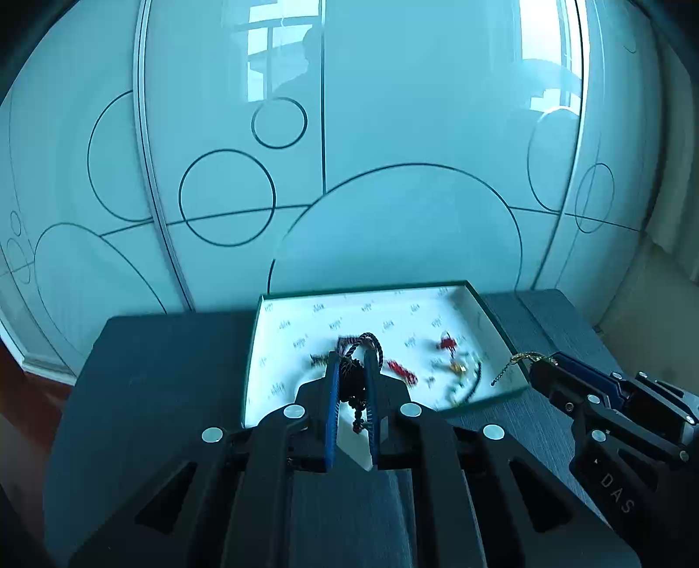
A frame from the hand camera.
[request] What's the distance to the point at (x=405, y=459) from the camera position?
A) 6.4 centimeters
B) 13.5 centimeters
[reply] A)
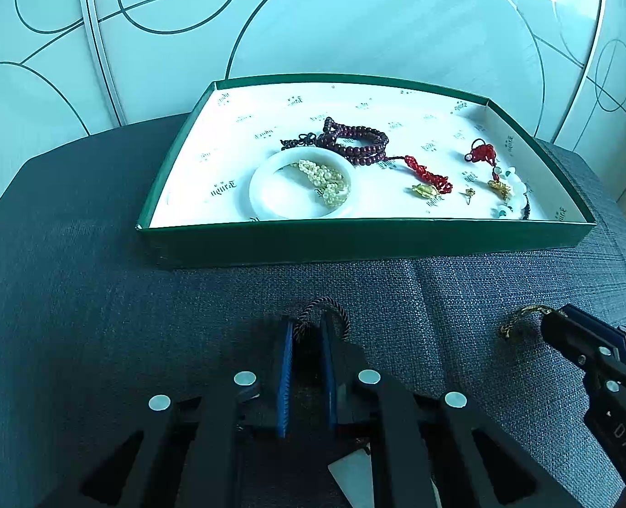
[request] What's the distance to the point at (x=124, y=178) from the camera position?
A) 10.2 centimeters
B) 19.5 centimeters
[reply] B)
